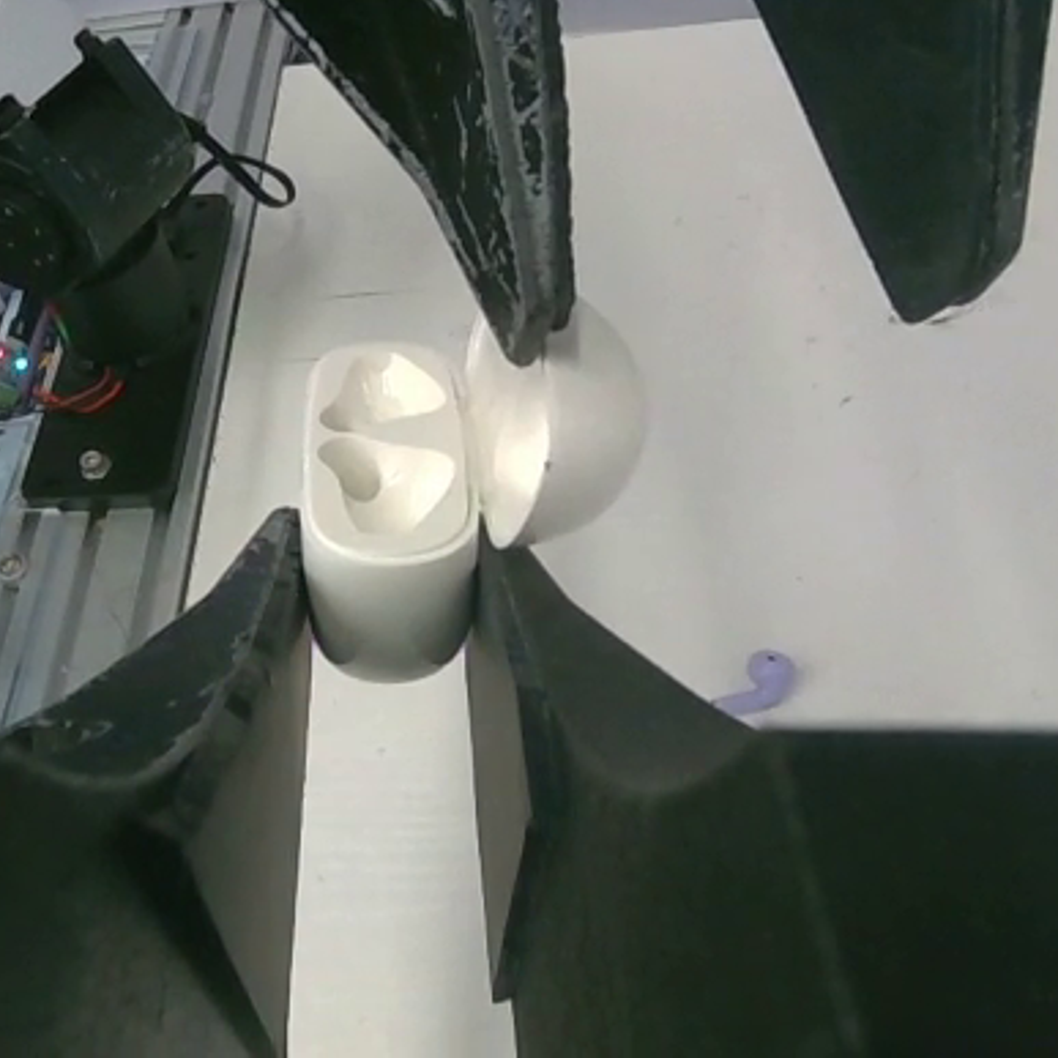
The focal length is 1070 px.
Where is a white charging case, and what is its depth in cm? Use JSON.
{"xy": [427, 449], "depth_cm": 12.4}
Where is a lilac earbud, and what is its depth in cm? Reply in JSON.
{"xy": [772, 673], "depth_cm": 36.4}
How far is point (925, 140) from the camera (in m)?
0.125
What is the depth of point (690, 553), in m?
0.406
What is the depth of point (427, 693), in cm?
38.6
